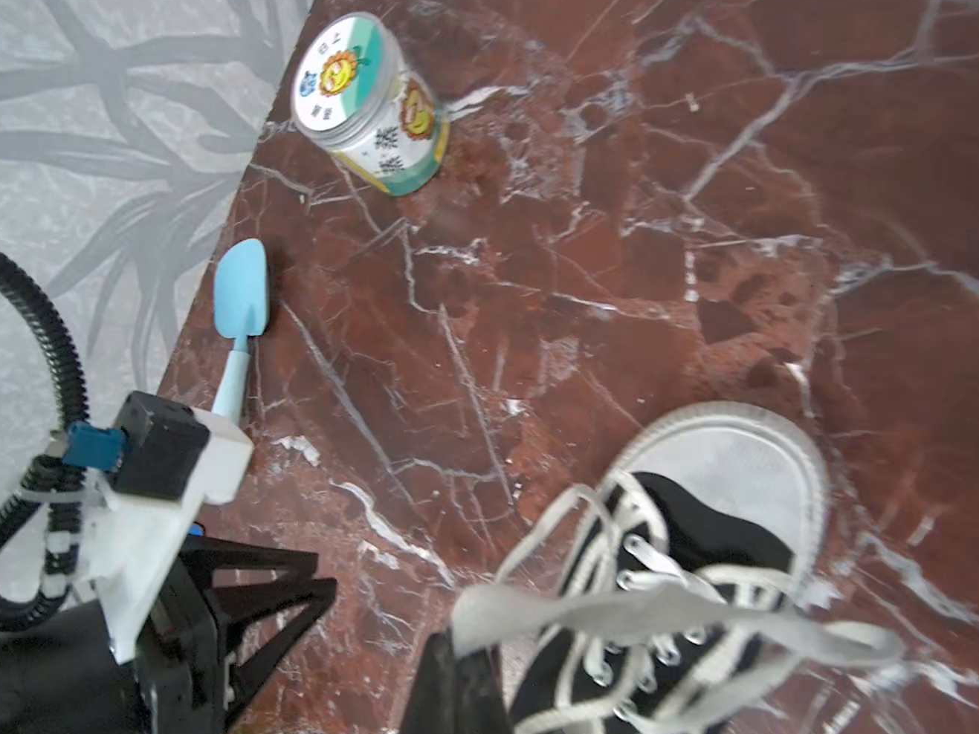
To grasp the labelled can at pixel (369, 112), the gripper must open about 77 millimeters.
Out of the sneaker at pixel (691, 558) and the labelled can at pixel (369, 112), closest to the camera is the sneaker.
